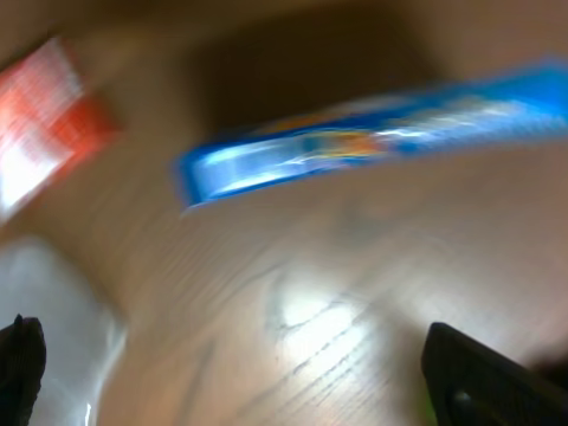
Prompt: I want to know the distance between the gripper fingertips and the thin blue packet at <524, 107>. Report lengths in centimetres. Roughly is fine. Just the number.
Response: 16

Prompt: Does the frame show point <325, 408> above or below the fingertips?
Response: below

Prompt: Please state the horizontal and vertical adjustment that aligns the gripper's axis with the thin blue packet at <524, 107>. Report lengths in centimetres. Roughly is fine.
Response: right 12; up 4

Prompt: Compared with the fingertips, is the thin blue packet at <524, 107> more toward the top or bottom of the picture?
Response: top

